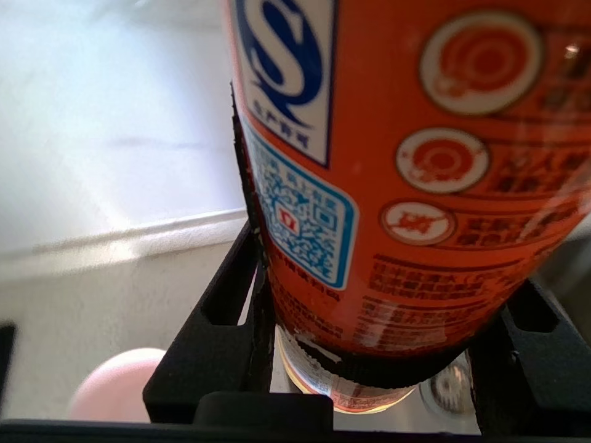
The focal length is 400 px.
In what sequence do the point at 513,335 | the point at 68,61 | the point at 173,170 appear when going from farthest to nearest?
1. the point at 173,170
2. the point at 68,61
3. the point at 513,335

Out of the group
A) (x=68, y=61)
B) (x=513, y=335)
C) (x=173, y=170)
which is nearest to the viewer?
(x=513, y=335)

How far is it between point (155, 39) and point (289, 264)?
321 mm

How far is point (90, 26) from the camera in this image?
31.2 cm

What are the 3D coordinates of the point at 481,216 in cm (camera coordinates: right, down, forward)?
(2.2, -0.1, 4.6)

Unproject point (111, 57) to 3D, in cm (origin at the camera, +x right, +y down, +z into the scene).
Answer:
(-14.7, -13.1, 33.3)

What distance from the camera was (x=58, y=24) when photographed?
0.307 metres

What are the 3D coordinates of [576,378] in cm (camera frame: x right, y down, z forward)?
(4.6, 2.6, 6.2)

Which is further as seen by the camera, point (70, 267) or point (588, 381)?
point (70, 267)

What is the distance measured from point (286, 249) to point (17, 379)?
0.496 metres

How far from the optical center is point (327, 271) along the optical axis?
6.1cm

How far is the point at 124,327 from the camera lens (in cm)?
47.2

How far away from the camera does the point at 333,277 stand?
0.061m

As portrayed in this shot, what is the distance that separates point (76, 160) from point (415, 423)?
559mm

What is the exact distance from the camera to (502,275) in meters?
0.056

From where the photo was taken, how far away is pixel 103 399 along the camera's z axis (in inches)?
15.53

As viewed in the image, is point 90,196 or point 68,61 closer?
point 68,61

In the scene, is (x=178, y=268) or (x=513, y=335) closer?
(x=513, y=335)

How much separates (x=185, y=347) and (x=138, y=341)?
432 mm

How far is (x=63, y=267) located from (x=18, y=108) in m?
0.230

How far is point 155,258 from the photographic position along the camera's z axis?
0.526 metres

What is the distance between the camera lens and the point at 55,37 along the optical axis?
31.4 centimetres

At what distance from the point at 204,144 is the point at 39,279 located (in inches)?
11.06
